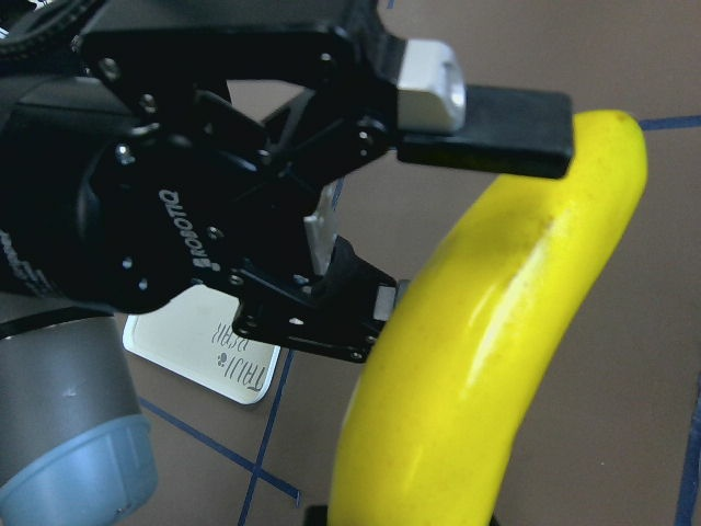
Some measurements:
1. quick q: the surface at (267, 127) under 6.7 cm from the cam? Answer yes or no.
no
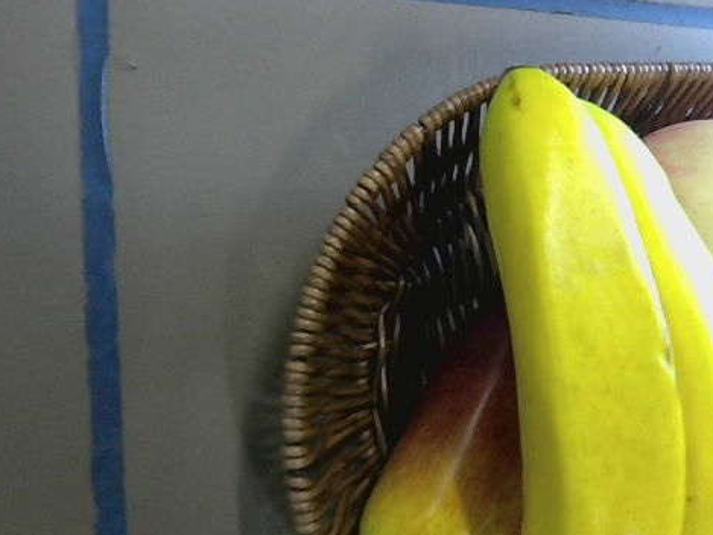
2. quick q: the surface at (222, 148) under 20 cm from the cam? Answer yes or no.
no
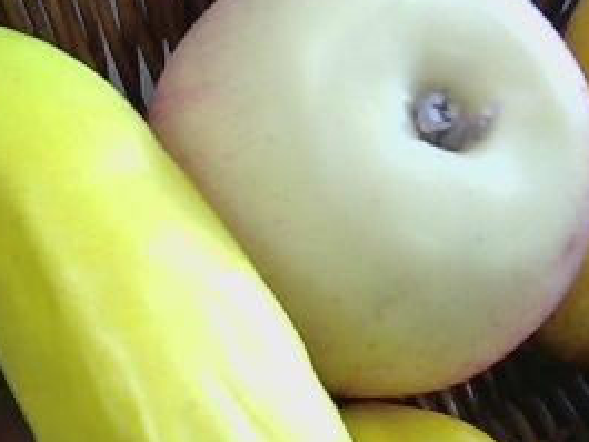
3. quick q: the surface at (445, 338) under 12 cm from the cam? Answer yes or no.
no
